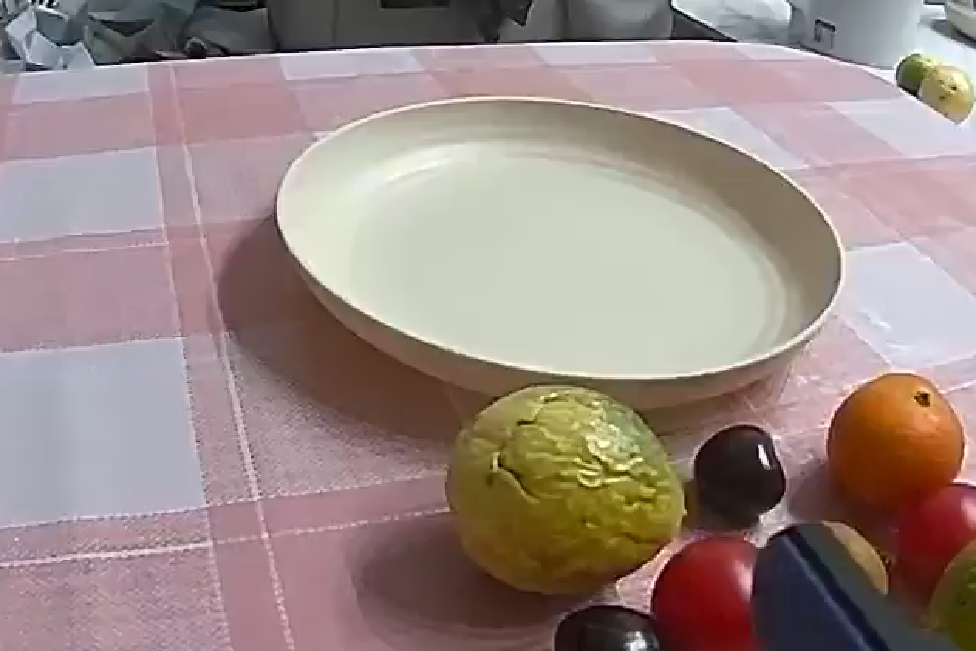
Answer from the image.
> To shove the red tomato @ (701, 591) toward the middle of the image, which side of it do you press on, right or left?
Right.
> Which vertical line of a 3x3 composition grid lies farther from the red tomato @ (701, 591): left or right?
Left.
